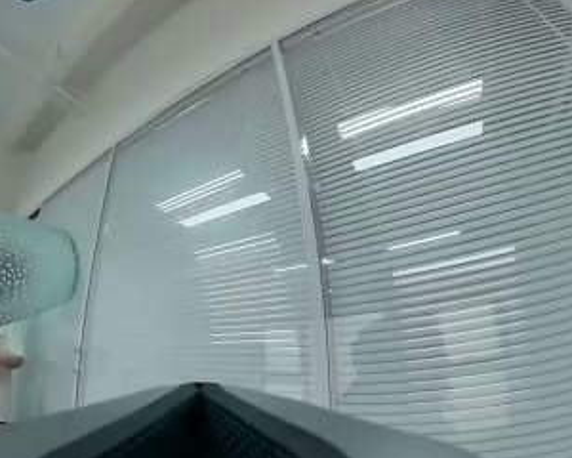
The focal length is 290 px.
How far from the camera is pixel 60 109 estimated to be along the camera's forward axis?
2.377 meters

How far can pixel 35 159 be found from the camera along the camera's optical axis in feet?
8.331

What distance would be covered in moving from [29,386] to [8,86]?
2796 mm

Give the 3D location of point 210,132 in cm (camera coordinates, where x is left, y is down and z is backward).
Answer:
(30.4, -41.1, -115.6)

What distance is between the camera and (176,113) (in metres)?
1.344

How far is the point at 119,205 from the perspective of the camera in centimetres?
127.8

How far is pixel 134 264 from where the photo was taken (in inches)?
41.91

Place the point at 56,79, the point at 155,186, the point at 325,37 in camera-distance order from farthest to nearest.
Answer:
the point at 56,79
the point at 155,186
the point at 325,37

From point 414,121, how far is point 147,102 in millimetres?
1460

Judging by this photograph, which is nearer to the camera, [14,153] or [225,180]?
[225,180]

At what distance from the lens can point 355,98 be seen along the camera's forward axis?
0.907m

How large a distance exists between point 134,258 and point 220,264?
0.461 metres

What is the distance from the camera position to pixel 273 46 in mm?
1156

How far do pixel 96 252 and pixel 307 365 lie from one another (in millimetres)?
1168

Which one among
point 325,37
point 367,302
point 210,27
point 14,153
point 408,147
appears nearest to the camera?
point 367,302

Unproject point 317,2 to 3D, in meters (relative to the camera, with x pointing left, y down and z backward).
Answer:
(-0.191, -1.018, -1.160)

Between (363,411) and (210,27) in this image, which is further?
(210,27)

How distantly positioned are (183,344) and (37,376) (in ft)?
3.931

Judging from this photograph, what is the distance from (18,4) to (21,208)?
198.6cm

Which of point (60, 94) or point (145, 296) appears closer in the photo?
point (145, 296)

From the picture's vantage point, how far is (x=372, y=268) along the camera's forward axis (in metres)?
0.708

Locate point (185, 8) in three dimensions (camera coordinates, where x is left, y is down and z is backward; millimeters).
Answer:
(675, -1728, -1844)

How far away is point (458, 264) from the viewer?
63.2 centimetres
